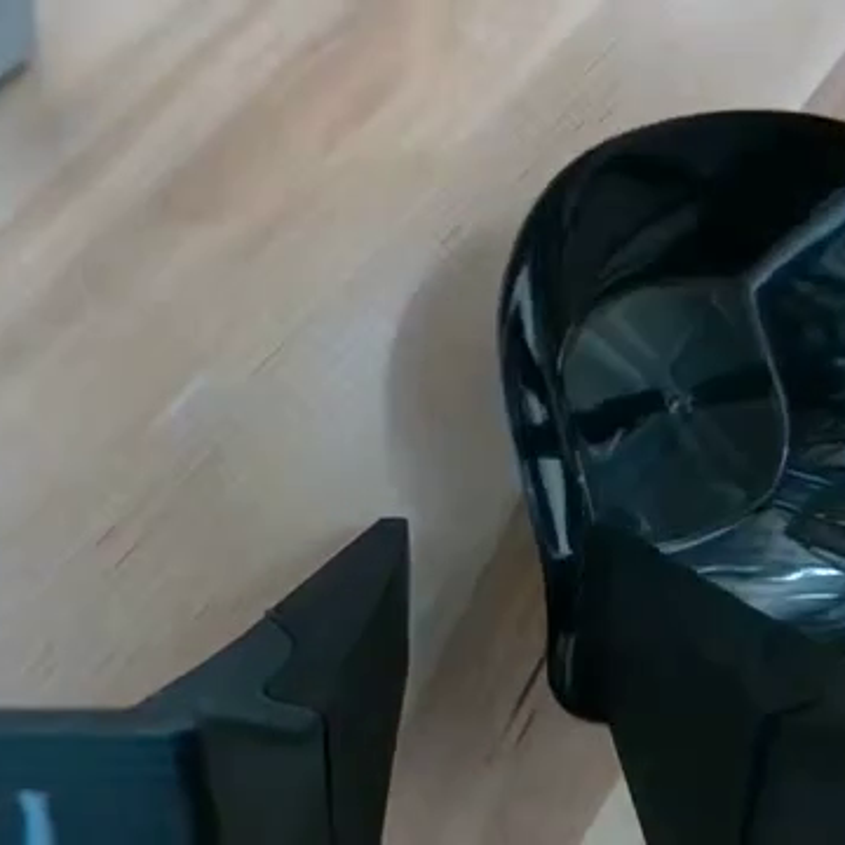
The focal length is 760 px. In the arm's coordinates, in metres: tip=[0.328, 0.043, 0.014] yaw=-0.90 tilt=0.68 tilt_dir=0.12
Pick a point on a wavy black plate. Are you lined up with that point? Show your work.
Wavy black plate: at (738, 374)
Going straight down, the gripper lands at: (484, 564)
Gap right in the picture ≈ 0.040 m
Gap up in the picture ≈ 0.031 m
Picture right, in the arm's axes = (cos(yaw), sin(yaw)) = (cos(-0.90), sin(-0.90)) = (0.622, -0.783)
Picture up, in the arm's axes = (-sin(yaw), cos(yaw)) = (0.783, 0.622)
Move = gap right × picture right + gap up × picture up = 0.040 × (0.622, -0.783) + 0.031 × (0.783, 0.622) = (0.049, -0.012) m
Goal = tip + move = (0.328, 0.043) + (0.049, -0.012) = (0.377, 0.031) m
Distance to move = √(0.049² + (-0.012)²) = 0.050 m
Lined up (within 0.02 m)? 0.050 ≥ 0.02, so no
